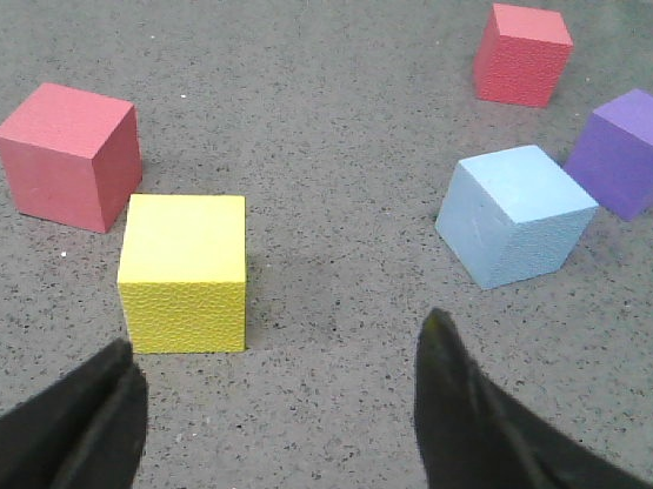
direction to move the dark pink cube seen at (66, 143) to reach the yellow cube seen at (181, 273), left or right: right
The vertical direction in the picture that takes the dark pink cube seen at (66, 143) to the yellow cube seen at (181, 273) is down.
